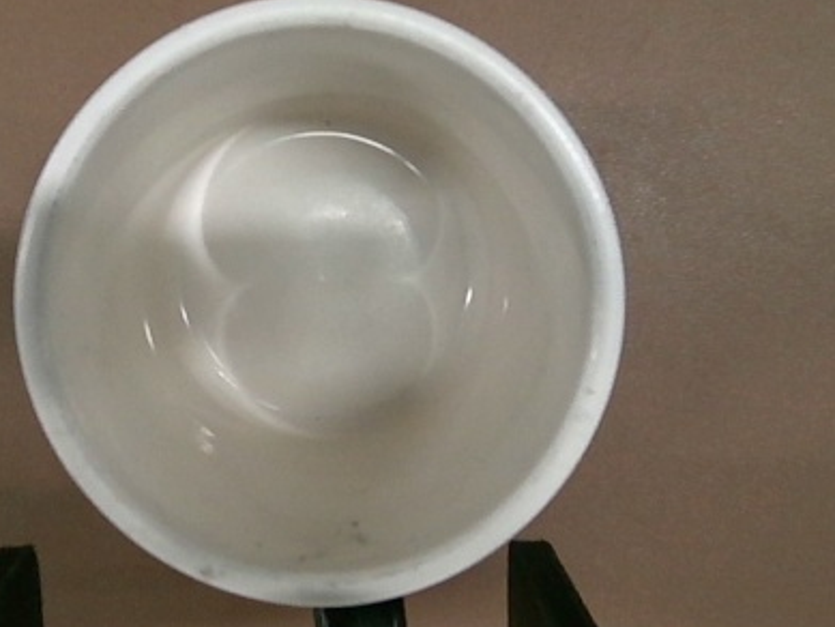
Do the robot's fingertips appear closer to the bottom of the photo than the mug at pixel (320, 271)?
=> Yes.
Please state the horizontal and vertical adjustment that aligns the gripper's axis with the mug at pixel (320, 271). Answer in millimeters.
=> Shift 9 millimeters right and 51 millimeters up.
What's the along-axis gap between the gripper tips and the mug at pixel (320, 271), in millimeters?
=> 53 millimeters more.
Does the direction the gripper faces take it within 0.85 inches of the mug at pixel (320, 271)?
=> No.
